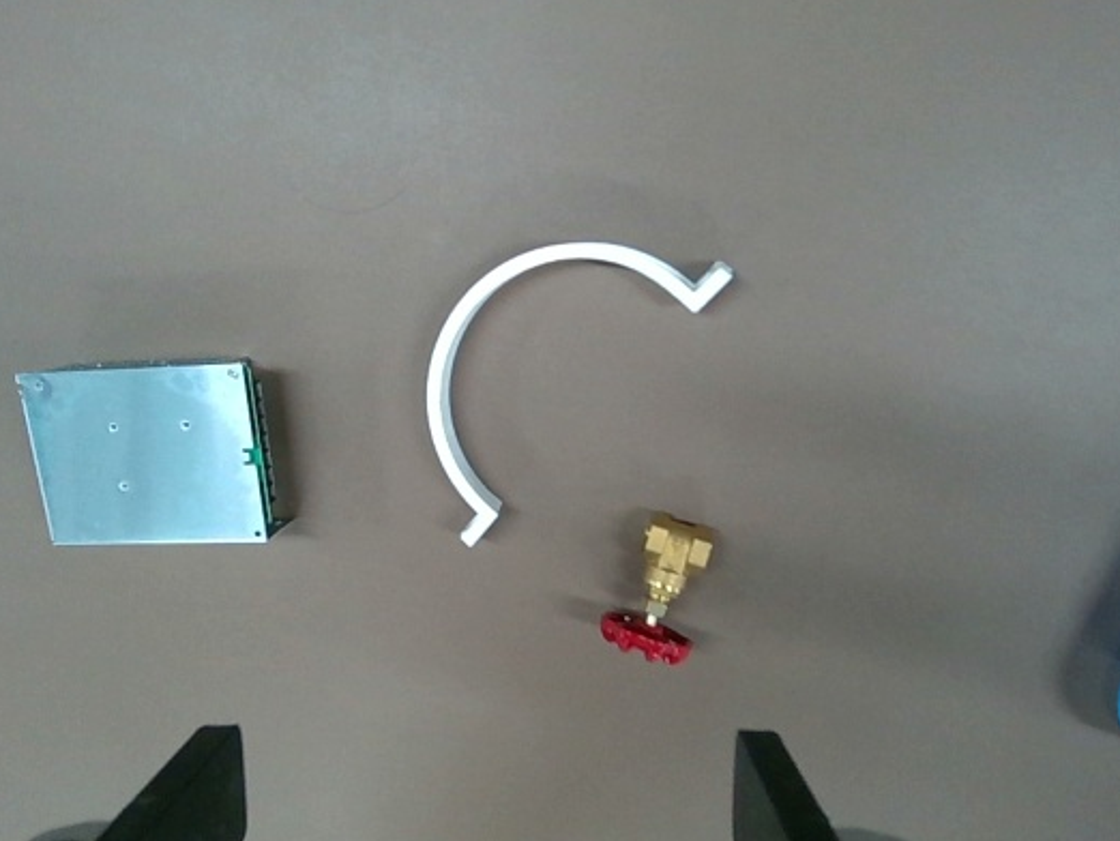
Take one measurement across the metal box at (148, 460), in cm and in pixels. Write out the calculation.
Real span ≈ 10.0 cm
Edge pixels: (145, 362), (152, 543)
Span in pixels = √((152 - 145)² + (543 - 362)²) = 181 px
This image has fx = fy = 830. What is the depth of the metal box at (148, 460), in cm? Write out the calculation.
Depth = focal length × real span / span in pixels = 830 × 10.0 / 181 = 45.9 cm
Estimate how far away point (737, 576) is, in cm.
46.8
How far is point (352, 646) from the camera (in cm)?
50.5
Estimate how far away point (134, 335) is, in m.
0.470
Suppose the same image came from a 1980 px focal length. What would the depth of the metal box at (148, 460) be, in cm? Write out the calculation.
Depth = focal length × real span / span in pixels = 1980 × 10.0 / 181 = 109.4 cm
